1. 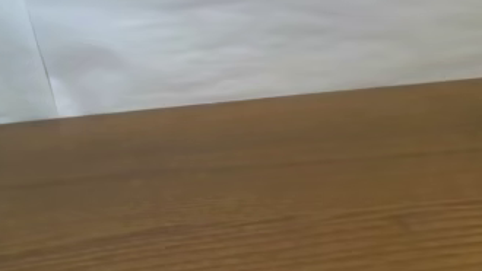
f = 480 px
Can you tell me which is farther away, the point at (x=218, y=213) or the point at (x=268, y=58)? The point at (x=268, y=58).
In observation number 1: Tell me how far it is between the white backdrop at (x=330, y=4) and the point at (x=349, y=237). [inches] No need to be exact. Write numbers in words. Thirteen inches.
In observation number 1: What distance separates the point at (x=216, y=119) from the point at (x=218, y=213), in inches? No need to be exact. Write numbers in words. Eight inches.
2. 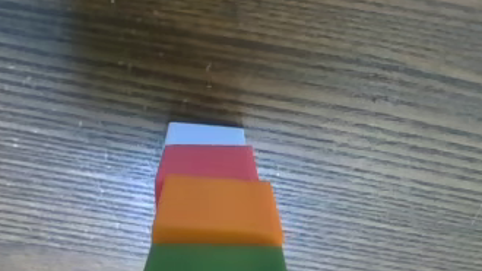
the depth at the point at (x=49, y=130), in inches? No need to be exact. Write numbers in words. Six inches.
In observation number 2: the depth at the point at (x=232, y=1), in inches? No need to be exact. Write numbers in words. Six inches.
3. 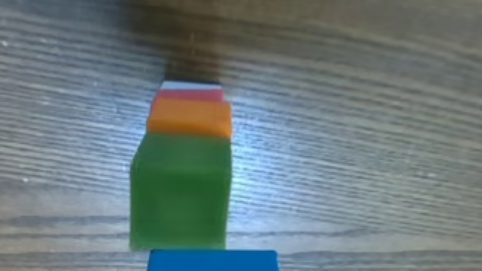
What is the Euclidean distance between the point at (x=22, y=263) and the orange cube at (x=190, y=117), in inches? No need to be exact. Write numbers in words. Six inches.
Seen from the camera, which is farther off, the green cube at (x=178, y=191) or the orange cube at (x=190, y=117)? The orange cube.
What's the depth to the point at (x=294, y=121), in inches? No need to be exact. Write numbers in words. Nine inches.
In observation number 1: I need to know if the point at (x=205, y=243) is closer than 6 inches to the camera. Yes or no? No.
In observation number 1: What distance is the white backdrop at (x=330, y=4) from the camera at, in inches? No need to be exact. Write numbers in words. Twenty-four inches.
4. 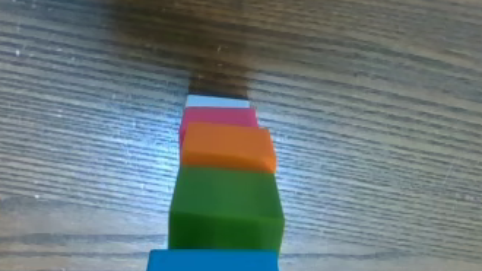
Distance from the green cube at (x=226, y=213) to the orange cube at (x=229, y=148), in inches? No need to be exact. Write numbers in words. One inch.
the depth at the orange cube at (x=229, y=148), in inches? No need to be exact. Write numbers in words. Five inches.
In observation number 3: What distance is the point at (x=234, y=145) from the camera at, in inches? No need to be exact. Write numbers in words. Nine inches.
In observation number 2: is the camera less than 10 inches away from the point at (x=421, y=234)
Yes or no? Yes.
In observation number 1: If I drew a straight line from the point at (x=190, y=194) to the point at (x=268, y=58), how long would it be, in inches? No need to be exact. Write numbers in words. Ten inches.
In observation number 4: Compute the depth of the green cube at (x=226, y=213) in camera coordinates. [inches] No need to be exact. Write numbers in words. Four inches.
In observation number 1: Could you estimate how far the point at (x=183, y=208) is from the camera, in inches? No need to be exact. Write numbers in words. Seventeen inches.
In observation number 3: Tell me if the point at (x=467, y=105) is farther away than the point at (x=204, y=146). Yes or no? Yes.
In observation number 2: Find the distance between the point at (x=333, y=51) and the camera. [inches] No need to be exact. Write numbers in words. Six inches.
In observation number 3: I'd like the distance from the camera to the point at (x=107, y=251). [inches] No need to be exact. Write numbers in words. Nine inches.
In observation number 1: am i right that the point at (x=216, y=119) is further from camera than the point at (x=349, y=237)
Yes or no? Yes.
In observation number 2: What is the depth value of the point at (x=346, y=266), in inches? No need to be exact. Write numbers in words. Seven inches.
